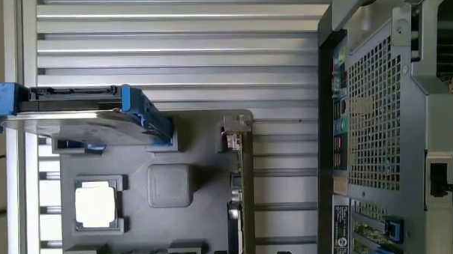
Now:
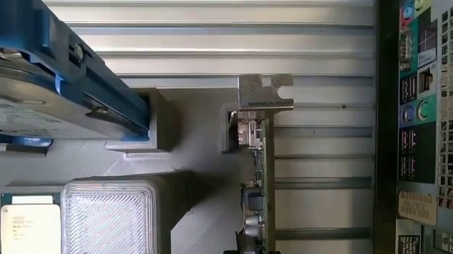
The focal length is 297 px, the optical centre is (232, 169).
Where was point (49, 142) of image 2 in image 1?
[103, 147]
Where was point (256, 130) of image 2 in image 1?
[237, 139]
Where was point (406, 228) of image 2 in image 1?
[339, 200]
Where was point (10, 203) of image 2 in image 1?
[81, 186]
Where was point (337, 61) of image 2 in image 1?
[295, 90]
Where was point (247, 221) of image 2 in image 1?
[232, 192]
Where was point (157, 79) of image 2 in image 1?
[174, 104]
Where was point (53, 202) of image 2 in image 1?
[109, 186]
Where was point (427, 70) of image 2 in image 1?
[344, 100]
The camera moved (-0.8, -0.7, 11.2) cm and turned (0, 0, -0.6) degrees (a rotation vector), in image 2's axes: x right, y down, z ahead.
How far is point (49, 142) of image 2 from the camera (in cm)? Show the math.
Same point in image 1: (103, 147)
Lens distortion: small
Without the rotation = (103, 147) rotated by (0, 0, 0.6) degrees = (103, 146)
Parallax in x = 103 - 49 = 54 px
Pixels from centre = 103 - 232 = -129 px
Depth = (focal length * move right - pixels from centre * move ahead) / parallax = (297 * (-0.8) - (-129) * 11.2) / 54 = (-237.6 - (-1444.8)) / 54 = 1207.2 / 54 = 22.4 cm
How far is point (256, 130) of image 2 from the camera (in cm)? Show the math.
Same point in image 1: (237, 139)
Lens distortion: small
Without the rotation = (237, 139) rotated by (0, 0, 0.6) degrees = (237, 139)
Parallax in x = 237 - 256 = -19 px
Pixels from centre = 237 - 232 = 5 px
Depth = (focal length * move right - pixels from centre * move ahead) / parallax = (297 * (-0.8) - 5 * 11.2) / (-19) = (-237.6 - 56) / (-19) = -293.6 / (-19) = 15.5 cm
